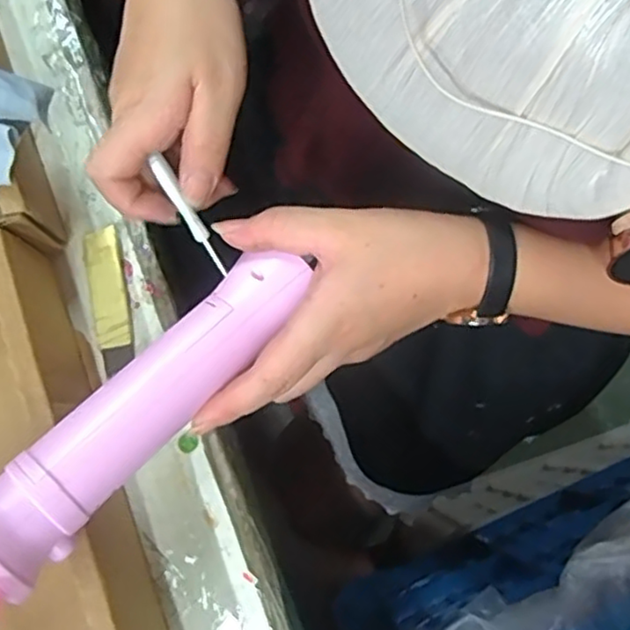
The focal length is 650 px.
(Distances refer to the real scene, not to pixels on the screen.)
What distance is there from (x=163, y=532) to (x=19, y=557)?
0.103m

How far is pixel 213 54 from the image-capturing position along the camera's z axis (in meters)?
0.293

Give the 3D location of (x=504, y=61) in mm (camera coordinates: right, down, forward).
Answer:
(68, -92, 236)

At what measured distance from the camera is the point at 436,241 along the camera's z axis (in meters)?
0.285

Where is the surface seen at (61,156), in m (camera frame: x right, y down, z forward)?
(-0.148, -0.092, 0.381)

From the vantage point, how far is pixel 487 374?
47.6 cm

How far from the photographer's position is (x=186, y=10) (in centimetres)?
29.7

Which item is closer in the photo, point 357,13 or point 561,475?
point 357,13

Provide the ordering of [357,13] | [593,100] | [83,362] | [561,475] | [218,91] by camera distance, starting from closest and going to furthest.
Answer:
[593,100]
[357,13]
[218,91]
[83,362]
[561,475]

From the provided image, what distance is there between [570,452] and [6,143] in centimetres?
97.7

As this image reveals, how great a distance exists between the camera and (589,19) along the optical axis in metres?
0.209

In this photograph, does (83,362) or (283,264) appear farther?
(83,362)

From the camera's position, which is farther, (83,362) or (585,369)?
(585,369)

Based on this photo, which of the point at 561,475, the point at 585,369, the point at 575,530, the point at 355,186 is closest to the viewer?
the point at 355,186

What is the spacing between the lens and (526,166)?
0.862 ft

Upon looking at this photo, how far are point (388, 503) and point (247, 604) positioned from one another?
28.0 centimetres

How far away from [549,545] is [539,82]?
0.467m

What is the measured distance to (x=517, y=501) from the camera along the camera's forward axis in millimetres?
842

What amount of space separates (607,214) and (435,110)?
8.1cm

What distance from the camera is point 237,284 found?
306 millimetres

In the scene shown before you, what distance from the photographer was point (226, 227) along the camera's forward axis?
30.7cm

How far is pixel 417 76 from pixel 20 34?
0.266 m

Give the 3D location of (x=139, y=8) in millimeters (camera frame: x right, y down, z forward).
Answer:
(-82, -143, 306)
